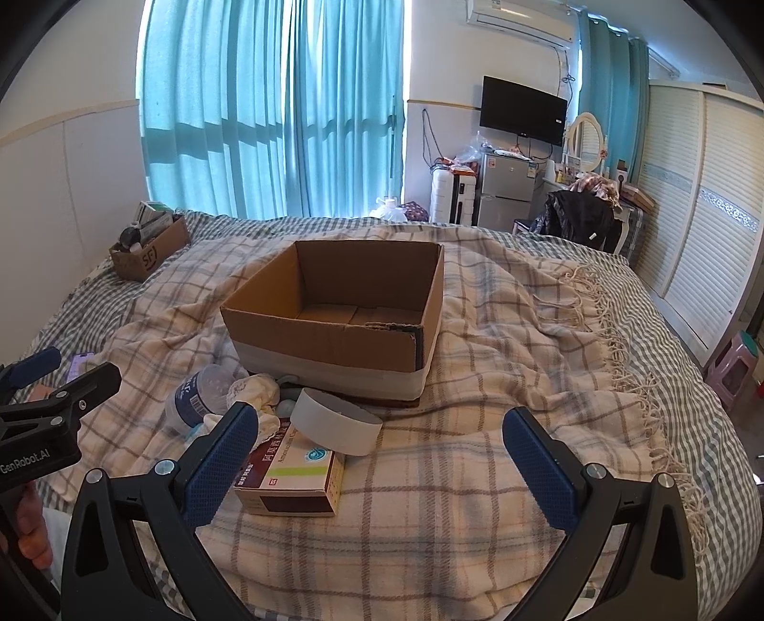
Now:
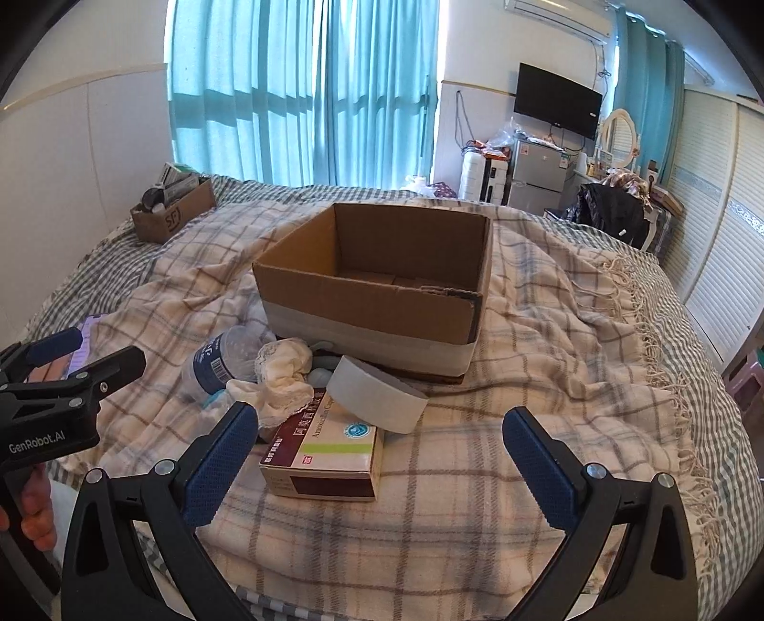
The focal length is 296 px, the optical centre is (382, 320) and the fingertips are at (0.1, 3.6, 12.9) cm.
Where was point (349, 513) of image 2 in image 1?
[313, 527]
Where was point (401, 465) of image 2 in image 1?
[358, 483]
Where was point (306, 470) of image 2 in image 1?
[272, 490]
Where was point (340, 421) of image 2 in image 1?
[302, 447]
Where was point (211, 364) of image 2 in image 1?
[190, 400]
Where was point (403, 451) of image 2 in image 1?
[361, 471]
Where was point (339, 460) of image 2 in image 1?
[300, 481]
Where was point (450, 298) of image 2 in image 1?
[392, 332]
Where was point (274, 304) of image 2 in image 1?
[243, 343]
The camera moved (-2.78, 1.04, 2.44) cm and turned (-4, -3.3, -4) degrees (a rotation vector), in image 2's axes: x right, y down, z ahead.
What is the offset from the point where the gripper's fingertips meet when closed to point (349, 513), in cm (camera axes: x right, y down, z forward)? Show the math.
In image 1: (313, 527)
Lens distortion: too large to triangulate
Depth ~ 15.8 cm
Right of the camera ~ -2.1 cm
Down from the camera ~ 12.3 cm
Offset = (right, down, depth) - fingertips = (-2.1, 12.3, 15.8) - (0.1, 3.6, 12.9) = (-2.2, 8.7, 2.9) cm
Is that point where the fingertips would close? no
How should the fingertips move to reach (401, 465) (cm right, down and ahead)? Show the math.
In image 1: (358, 483)
Lens distortion: too large to triangulate
Depth ~ 18.8 cm
Right of the camera ~ 1.3 cm
Down from the camera ~ 10.0 cm
Offset = (right, down, depth) - fingertips = (1.3, 10.0, 18.8) - (0.1, 3.6, 12.9) = (1.2, 6.4, 5.9) cm
Is that point where the fingertips would close? no
